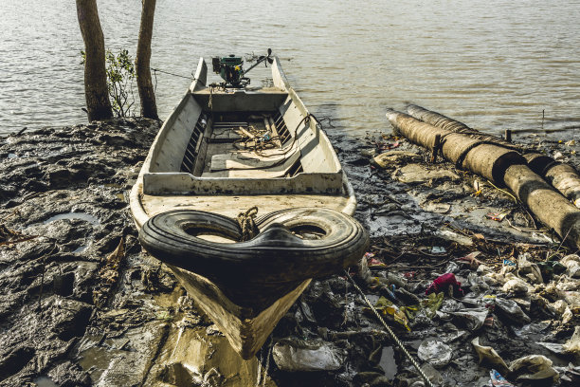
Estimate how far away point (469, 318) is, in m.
4.273
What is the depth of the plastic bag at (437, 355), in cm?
393.9
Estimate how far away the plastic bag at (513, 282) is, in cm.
462.9
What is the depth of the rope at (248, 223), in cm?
355.4
